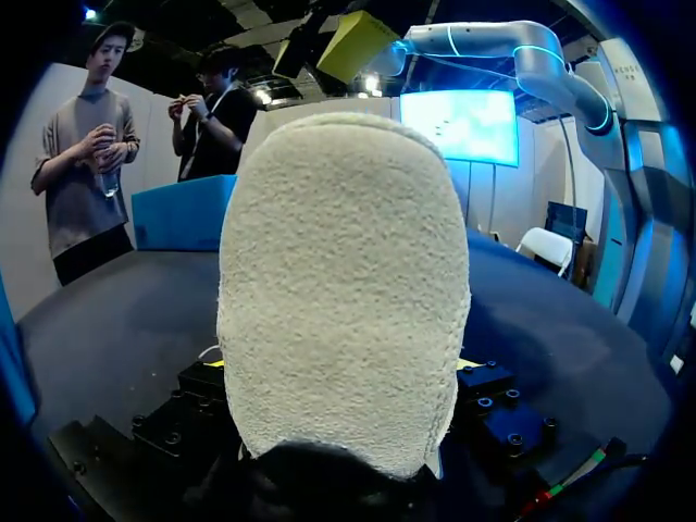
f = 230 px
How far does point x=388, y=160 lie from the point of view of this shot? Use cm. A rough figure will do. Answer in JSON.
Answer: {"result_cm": 4}
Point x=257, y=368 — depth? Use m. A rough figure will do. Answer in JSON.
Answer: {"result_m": 0.05}
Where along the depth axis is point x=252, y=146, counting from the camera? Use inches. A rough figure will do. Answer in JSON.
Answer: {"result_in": 91}
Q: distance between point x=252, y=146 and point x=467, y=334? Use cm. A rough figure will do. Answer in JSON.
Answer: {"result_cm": 286}
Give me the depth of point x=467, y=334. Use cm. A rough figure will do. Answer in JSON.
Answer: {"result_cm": 17}
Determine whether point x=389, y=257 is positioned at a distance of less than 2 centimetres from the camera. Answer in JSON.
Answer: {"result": false}
